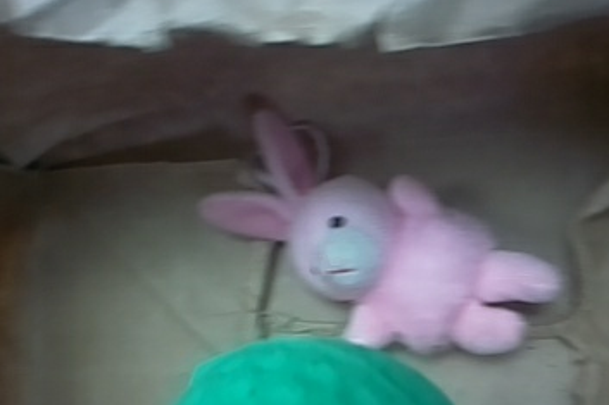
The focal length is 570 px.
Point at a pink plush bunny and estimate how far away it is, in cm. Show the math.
Pixel: (418, 264)
Endpoints: (277, 193), (517, 346)
Span in the image = sqrt((517 - 277)^2 + (346 - 193)^2) = 285 px
Real span ≈ 8.7 cm
Depth = focal length * real span / span in the image = 570 * 8.7 / 285 = 17.4 cm
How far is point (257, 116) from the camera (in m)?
0.185
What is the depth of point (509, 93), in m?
0.181
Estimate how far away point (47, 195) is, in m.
0.218
